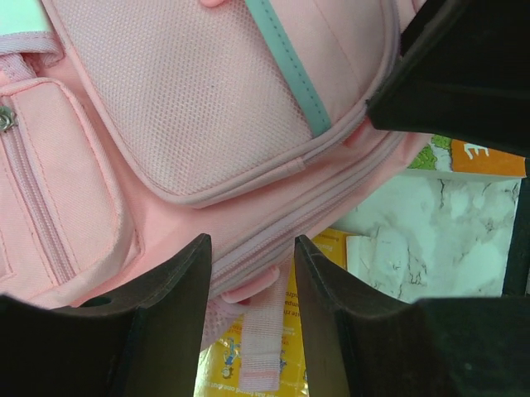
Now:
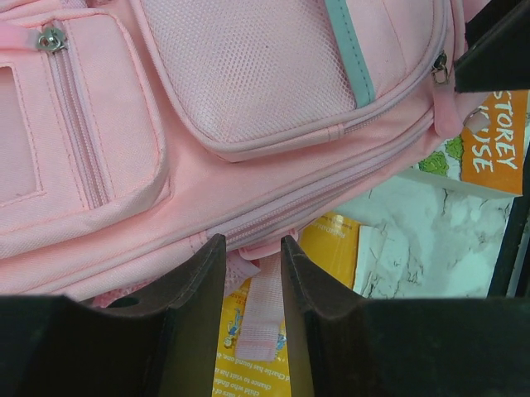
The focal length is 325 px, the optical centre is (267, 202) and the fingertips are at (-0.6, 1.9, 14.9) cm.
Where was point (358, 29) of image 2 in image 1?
[301, 54]
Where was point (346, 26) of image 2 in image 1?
[288, 54]
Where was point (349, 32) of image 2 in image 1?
[292, 59]
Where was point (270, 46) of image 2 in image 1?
[215, 86]
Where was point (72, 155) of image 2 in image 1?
[35, 233]
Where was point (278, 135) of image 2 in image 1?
[236, 179]
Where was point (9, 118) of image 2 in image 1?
out of view
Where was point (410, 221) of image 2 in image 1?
[405, 219]
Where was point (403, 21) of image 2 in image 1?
[349, 35]
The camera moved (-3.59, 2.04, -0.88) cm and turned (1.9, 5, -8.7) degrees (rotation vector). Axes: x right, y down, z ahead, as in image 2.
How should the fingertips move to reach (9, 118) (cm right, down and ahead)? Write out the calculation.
Same point in image 1: out of view, so can't triangulate
Depth ≈ 13.9 cm
Right of the camera ≈ -11.2 cm
Down from the camera ≈ -3.6 cm
Offset = (right, down, depth) - fingertips = (-11.2, -3.6, 13.9) - (-0.6, 1.9, 14.9) = (-10.6, -5.5, -1.0) cm
Between the fingers? no
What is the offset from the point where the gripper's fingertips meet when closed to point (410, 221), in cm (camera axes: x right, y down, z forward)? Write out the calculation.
Same point in image 1: (405, 219)
Lens distortion: small
Corrected for the turn = (405, 219) rotated by (-1.9, -5, 8.7) degrees = (368, 247)
Parallax in x = 368 - 410 = -42 px
Pixels from centre = 368 - 267 = 101 px
Depth = (focal length × move right - pixels from centre × move ahead) / parallax = (325 × (-3.59) - 101 × (-0.88)) / (-42) = (-1166.75 - (-88.88)) / (-42) = -1077.87 / (-42) = 25.7 cm
Right of the camera = (x - centre x) × depth / focal length = (410 - 267) × 25.7 / 325 = 11.3 cm
Down from the camera = (y - centre y) × depth / focal length = (221 - 202) × 25.7 / 325 = 1.5 cm
Offset = (right, down, depth) - fingertips = (11.3, 1.5, 25.7) - (-0.6, 1.9, 14.9) = (11.9, -0.4, 10.8) cm
Between the fingers? no
